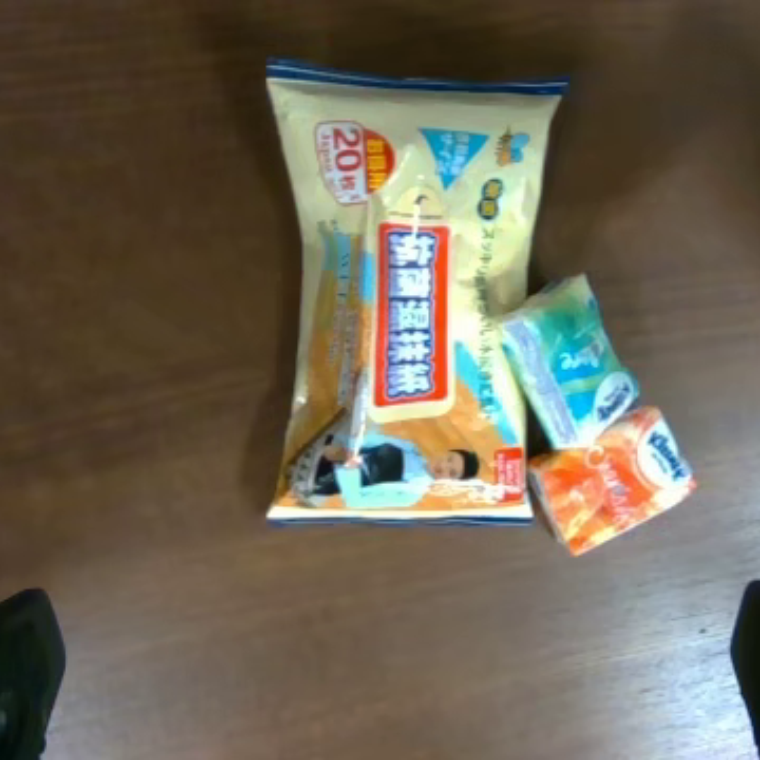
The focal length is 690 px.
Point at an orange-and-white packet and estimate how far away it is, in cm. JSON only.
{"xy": [609, 484], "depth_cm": 35.1}
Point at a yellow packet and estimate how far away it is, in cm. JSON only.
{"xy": [412, 150], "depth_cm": 29.9}
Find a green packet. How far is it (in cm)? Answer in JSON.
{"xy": [581, 389], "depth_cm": 32.7}
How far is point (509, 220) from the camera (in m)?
0.336
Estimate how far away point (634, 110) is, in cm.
36.4
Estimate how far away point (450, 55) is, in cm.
35.1
